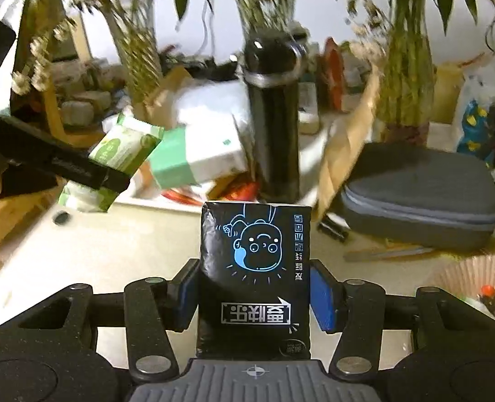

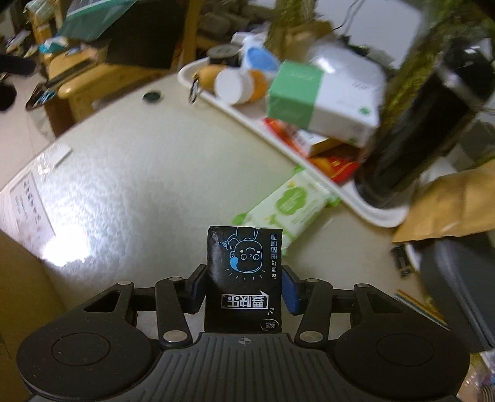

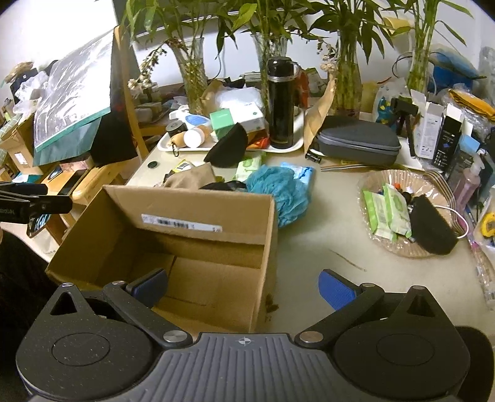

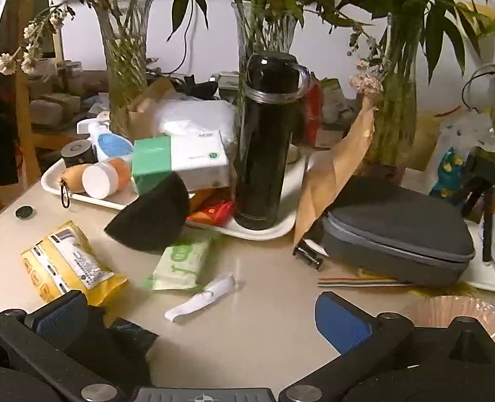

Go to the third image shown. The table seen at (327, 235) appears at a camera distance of 412mm.
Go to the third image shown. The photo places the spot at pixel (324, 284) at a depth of 119mm.
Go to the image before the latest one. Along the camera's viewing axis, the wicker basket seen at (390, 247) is 363mm out.
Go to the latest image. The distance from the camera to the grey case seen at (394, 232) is 396mm.
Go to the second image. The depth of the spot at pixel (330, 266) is 237mm.
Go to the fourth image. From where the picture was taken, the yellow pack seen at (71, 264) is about 348mm away.
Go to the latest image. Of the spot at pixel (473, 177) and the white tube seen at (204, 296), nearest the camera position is the white tube seen at (204, 296).
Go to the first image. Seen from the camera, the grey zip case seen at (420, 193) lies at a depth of 366mm.
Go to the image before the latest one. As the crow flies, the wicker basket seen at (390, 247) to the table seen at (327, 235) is 123mm.
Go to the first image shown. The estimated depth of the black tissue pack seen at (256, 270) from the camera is 130mm.
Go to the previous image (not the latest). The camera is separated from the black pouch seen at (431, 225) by 325mm.
